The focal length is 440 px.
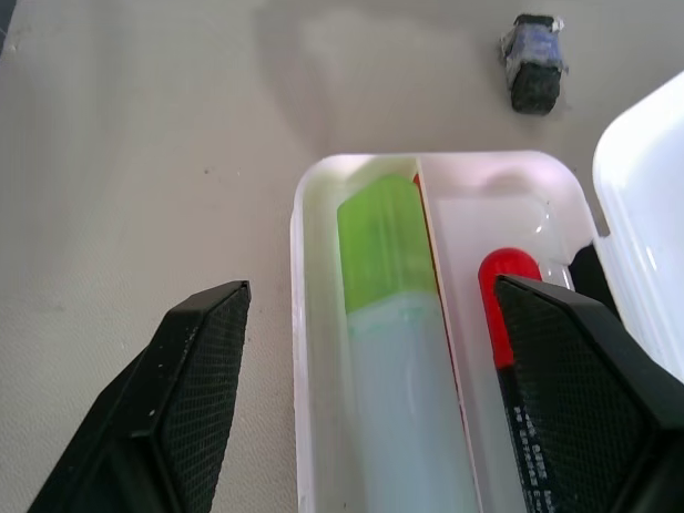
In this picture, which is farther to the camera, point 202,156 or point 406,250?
point 202,156

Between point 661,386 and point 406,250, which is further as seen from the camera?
point 406,250

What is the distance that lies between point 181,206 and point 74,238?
3.5 centimetres

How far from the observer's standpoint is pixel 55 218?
141 millimetres

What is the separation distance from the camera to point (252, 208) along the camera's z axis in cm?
14.8

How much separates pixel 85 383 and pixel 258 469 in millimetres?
55

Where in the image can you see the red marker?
(494, 318)

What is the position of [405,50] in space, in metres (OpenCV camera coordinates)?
(0.026, -0.085, 0.180)

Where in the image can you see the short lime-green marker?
(389, 254)

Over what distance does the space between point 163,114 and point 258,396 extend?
10.8 cm

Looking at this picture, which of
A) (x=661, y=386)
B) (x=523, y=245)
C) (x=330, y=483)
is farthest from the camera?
(x=523, y=245)

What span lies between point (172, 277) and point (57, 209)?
0.154ft

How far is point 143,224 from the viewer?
0.469ft

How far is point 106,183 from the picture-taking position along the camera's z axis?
14.7 centimetres

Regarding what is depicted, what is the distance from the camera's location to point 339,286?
132 millimetres

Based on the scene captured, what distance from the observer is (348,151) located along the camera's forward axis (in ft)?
0.525

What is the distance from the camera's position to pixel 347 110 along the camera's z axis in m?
0.166

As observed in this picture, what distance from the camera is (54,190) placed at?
5.71 inches

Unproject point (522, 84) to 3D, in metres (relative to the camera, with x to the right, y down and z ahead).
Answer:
(0.069, -0.066, 0.166)
